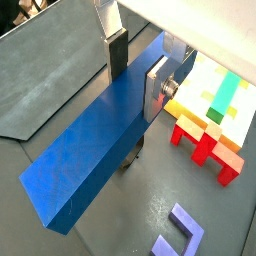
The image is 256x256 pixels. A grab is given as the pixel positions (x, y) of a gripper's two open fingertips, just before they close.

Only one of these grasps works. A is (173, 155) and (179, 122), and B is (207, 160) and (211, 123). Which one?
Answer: B

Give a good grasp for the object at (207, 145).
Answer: [[205, 124], [208, 157]]

